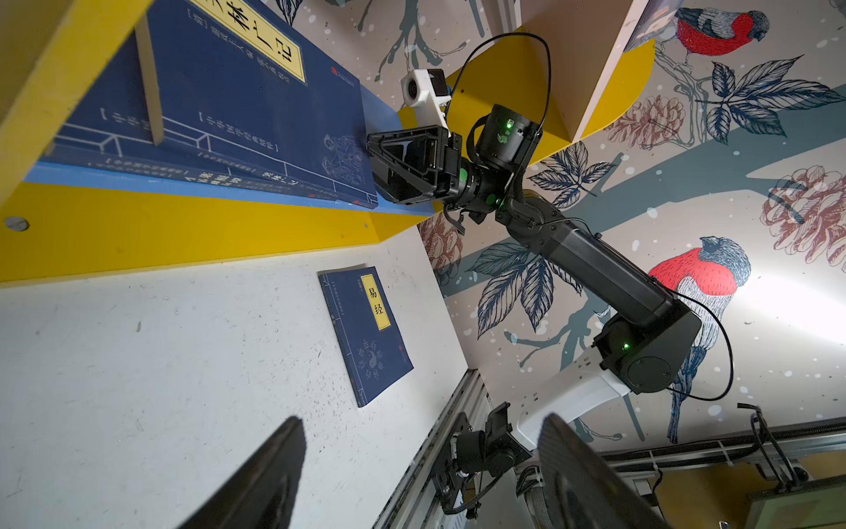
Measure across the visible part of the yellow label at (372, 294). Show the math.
Real size: about 9.2 cm
Edge pixels: (366, 275), (385, 328)
Size in pixels = sqrt((385 - 366)^2 + (328 - 275)^2) = 56 px
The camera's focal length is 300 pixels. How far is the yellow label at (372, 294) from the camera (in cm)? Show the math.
Distance from the camera = focal length * real size / size in pixels = 300 * 9.2 / 56 = 49.3 cm
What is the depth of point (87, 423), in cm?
19.8
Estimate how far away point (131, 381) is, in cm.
22.3
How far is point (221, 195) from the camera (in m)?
0.190
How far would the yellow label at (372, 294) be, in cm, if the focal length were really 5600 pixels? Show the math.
Distance from the camera = focal length * real size / size in pixels = 5600 * 9.2 / 56 = 920.0 cm
